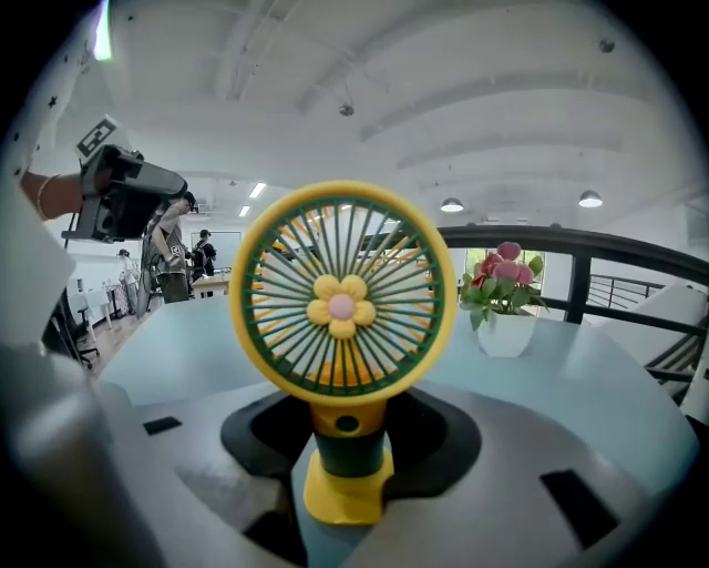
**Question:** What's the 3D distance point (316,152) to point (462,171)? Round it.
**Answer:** Roughly 3.6m

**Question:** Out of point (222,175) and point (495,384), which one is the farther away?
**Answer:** Point (222,175)

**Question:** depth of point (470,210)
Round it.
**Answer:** Roughly 4.8m

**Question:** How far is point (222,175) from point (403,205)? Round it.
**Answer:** Roughly 3.0m

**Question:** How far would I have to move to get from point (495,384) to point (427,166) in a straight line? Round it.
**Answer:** Roughly 4.9m

